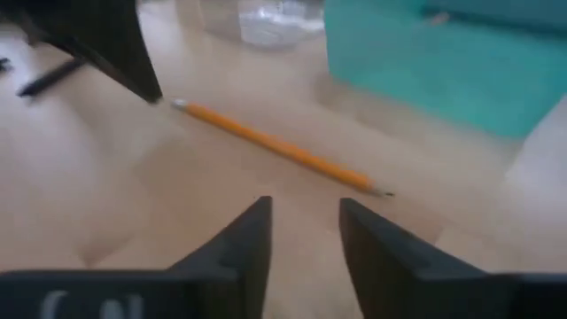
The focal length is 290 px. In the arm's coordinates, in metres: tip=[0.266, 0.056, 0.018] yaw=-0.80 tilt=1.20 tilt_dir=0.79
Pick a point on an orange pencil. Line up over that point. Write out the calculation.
Orange pencil: at (351, 177)
Going straight down, the gripper lands at: (311, 261)
Offset right in the image ≈ 0.028 m
Offset up in the image ≈ 0.053 m
Image right, in the arm's axes = (cos(yaw), sin(yaw)) = (cos(-0.80), sin(-0.80)) = (0.697, -0.717)
Image up, in the arm's axes = (-sin(yaw), cos(yaw)) = (0.717, 0.697)
Move = offset right × image right + offset up × image up = 0.028 × (0.697, -0.717) + 0.053 × (0.717, 0.697) = (0.058, 0.017) m
Goal = tip + move = (0.266, 0.056) + (0.058, 0.017) = (0.324, 0.073) m
Distance to move = √(0.058² + 0.017²) = 0.060 m
Lined up before the move (within 0.02 m)? 0.060 ≥ 0.02, so no
